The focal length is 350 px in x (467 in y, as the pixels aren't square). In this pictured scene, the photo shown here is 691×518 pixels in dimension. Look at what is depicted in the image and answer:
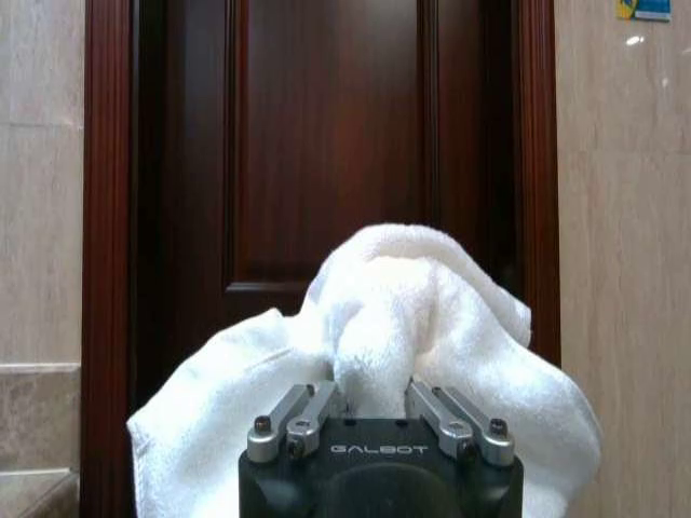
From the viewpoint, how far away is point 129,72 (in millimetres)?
600

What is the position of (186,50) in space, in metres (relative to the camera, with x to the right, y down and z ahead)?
(-0.337, -0.327, 0.721)

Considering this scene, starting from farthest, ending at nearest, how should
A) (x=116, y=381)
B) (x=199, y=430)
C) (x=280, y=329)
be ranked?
(x=116, y=381)
(x=280, y=329)
(x=199, y=430)

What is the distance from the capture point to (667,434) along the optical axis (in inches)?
27.85

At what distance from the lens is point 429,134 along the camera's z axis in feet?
2.530

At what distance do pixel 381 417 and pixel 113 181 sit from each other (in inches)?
24.02

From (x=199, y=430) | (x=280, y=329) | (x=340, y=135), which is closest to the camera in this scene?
(x=199, y=430)

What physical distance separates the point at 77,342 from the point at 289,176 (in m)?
0.436

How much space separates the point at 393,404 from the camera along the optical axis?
0.543 ft

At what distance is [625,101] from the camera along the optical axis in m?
0.715

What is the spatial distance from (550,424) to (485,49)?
28.65 inches

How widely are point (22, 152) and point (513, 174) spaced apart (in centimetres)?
88.8

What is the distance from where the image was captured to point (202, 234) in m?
0.718

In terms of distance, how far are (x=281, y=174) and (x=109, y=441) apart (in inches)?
18.53

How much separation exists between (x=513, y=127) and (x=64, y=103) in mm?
824

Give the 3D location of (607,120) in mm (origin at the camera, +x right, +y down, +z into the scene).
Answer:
(521, -216, 710)

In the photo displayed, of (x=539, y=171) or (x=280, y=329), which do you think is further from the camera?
(x=539, y=171)

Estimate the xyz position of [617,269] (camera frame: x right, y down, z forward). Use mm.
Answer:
(536, 11, 704)

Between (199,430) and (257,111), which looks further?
(257,111)

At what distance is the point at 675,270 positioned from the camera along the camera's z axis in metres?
0.718

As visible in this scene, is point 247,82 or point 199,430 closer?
point 199,430

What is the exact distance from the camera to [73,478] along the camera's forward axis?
565 mm

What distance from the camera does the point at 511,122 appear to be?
0.707 metres
